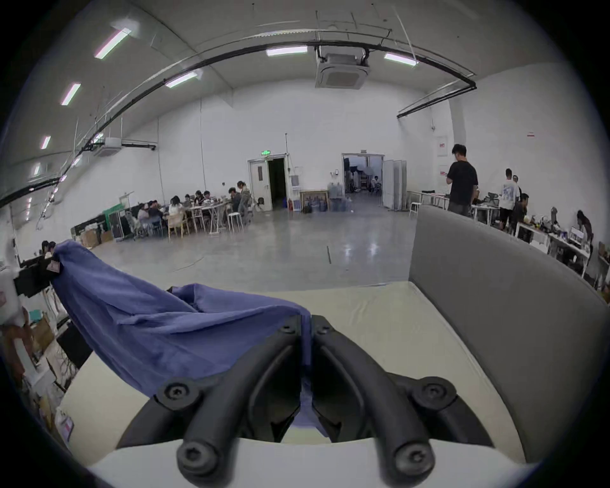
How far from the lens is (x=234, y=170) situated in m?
6.39

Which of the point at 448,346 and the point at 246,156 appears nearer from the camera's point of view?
the point at 448,346

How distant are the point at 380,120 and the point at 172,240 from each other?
335.50 inches

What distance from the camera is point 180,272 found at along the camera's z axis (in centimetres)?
247.2

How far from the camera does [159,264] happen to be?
109.25 inches

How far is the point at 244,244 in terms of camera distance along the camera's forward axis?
359.5 centimetres

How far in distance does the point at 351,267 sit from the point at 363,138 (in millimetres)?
6025

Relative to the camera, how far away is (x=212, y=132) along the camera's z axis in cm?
576.6

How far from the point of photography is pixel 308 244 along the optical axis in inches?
135.09

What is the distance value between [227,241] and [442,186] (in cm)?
834.0

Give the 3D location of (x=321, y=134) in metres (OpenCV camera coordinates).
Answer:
(0.639, -4.161, 6.030)

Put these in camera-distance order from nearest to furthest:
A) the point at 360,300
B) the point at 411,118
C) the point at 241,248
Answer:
the point at 360,300, the point at 241,248, the point at 411,118

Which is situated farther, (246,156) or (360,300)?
(246,156)

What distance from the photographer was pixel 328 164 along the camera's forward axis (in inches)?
253.72

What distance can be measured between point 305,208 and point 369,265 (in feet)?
13.96

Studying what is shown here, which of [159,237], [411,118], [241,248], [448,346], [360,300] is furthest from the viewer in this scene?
[411,118]

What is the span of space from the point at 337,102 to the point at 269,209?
5.13 m

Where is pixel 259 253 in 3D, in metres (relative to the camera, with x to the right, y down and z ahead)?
(-0.788, 0.162, 3.094)

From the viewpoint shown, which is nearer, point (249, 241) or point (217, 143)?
point (249, 241)

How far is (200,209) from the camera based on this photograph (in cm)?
459.3

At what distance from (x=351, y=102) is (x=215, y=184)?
251.53 inches

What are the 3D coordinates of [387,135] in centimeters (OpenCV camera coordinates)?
(334.5, -441.4, 600.9)

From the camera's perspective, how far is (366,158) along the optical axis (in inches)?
275.06
